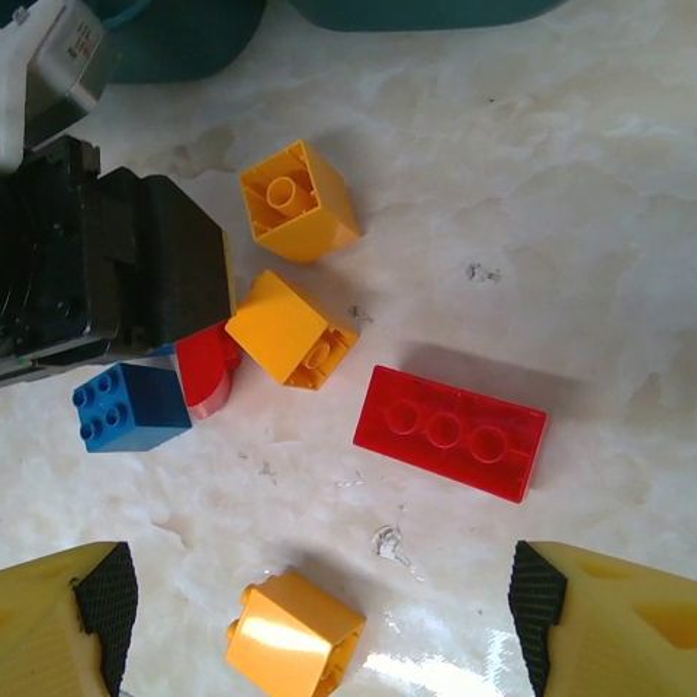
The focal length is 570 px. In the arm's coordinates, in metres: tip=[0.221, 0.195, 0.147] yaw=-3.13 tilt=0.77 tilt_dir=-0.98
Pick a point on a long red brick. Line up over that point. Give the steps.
Long red brick: at (449, 431)
Where the gripper would land: (493, 502)
Gap right in the picture: about -0.010 m
Gap up in the picture: about 0.026 m
Picture right, in the arm's axes = (cos(yaw), sin(yaw)) = (cos(-3.13), sin(-3.13)) = (-1.000, -0.012)
Picture up, in the arm's axes = (-sin(yaw), cos(yaw)) = (0.012, -1.000)
Move = gap right * picture right + gap up * picture up = -0.010 * (-1.000, -0.012) + 0.026 * (0.012, -1.000) = (0.010, -0.026) m
Target = tip + move = (0.221, 0.195) + (0.010, -0.026) = (0.231, 0.169) m
Distance to move = sqrt(0.010^2 + (-0.026)^2) = 0.028 m
Lined up before moving (within 0.02 m)? 0.028 >= 0.02, so no
